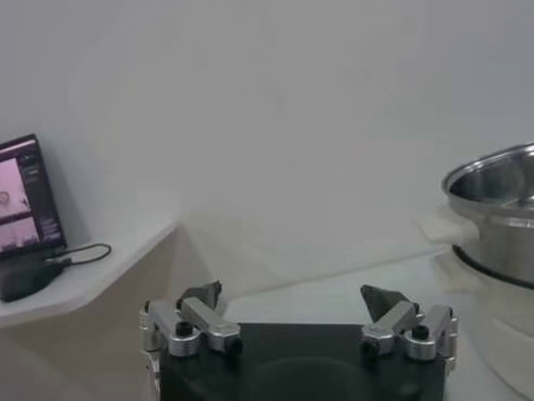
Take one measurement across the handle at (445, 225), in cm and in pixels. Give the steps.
Physical span ≈ 6.2 cm
Edge pixels: (417, 225), (475, 225)
Apparent span = 475 − 417 = 58 px
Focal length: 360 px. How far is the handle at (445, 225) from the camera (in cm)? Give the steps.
Distance = focal length × physical span / apparent span = 360 × 6.2 / 58 = 38.5 cm
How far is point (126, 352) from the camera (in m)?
0.876
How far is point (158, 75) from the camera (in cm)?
71.8
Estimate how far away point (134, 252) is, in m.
0.607
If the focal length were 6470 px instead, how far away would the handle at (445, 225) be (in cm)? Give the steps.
Distance = focal length × physical span / apparent span = 6470 × 6.2 / 58 = 691.6 cm
